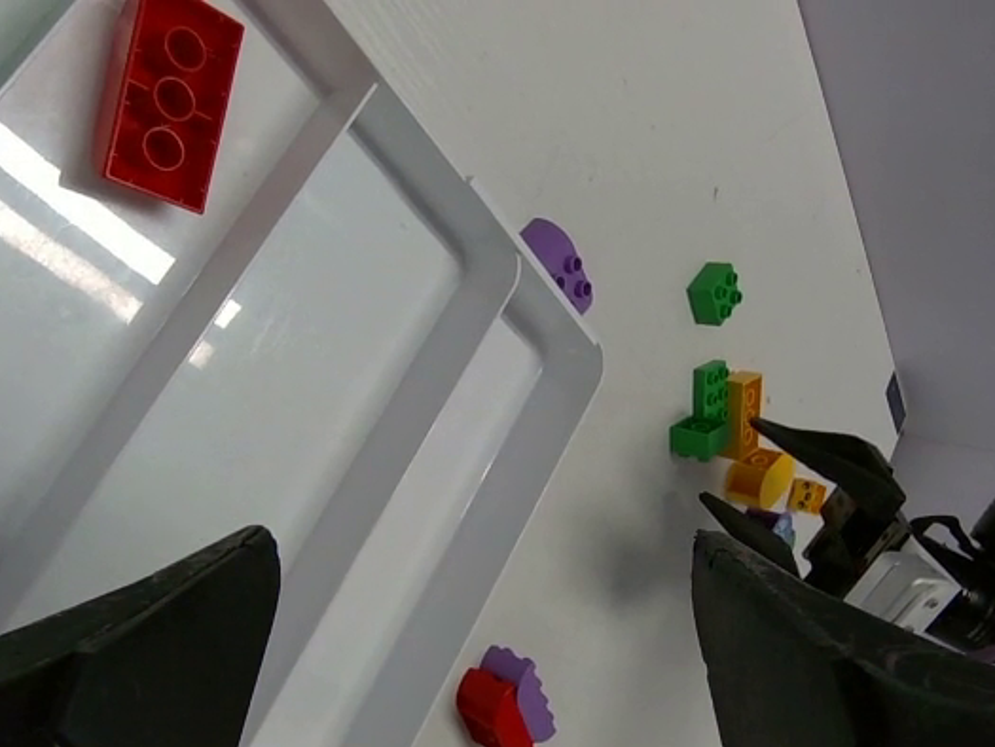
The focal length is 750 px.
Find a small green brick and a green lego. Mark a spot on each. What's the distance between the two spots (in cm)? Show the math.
Small green brick: at (698, 437), depth ~ 52.8 cm
Green lego: at (715, 294), depth ~ 51.3 cm
Offset across the image ~ 9.8 cm
Depth offset = 52.8 - 51.3 = 1.5 cm
Total distance = sqrt(offset across the image**2 + depth offset**2) = sqrt(9.8**2 + 1.5**2) = 9.9 cm
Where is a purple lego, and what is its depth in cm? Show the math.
Position in the image: (546, 237)
Opposite edges: (533, 220), (592, 301)
Apparent span = sqrt((592 - 533)**2 + (301 - 220)**2) = 100 px
Real span ~ 5.3 cm
Distance from the camera = focal length * real span / apparent span = 750 * 5.3 / 100 = 39.8 cm
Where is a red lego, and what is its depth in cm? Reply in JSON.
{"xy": [175, 46], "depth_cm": 23.3}
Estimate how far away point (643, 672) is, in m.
0.588
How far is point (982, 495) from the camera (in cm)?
94.4
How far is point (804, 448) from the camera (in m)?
0.481
